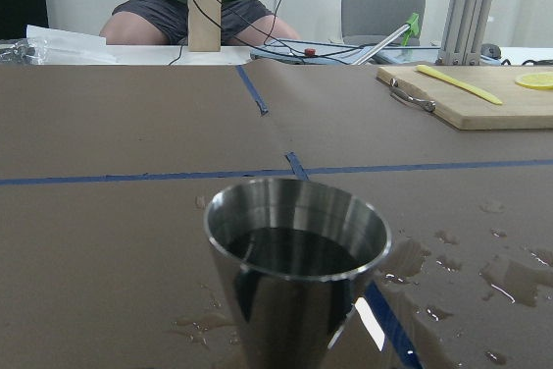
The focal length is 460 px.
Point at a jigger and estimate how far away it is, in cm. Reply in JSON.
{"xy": [297, 245], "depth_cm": 17.4}
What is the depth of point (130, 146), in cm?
44.4
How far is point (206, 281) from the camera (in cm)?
27.0
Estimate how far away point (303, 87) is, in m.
0.651
